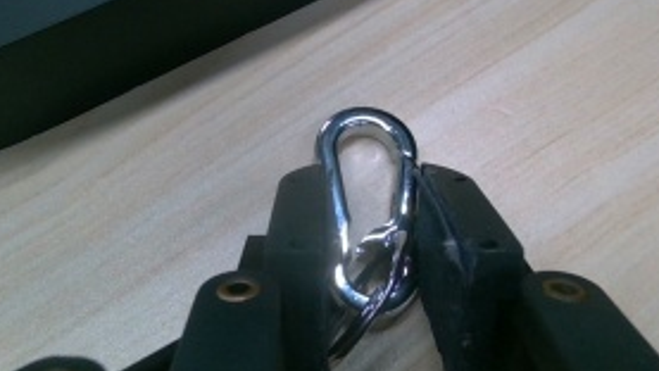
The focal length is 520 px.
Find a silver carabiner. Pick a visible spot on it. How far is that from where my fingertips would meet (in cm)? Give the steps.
Where the fingertips would meet: at (367, 210), depth ≈ 11.4 cm
Silver carabiner: at (381, 250), depth ≈ 9.5 cm
Forward = object depth − fingertip depth = 9.5 − 11.4 = -1.9 cm
Right of the fingertips ≈ 0.1 cm
Down from the fingertips ≈ 0.6 cm
Straight-line distance = √(forward² + right² + down²) = √((-1.9)² + 0.1² + 0.6²) = 2.0 cm
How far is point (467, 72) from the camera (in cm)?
13.5
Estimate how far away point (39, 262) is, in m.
0.112
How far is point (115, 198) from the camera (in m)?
0.119
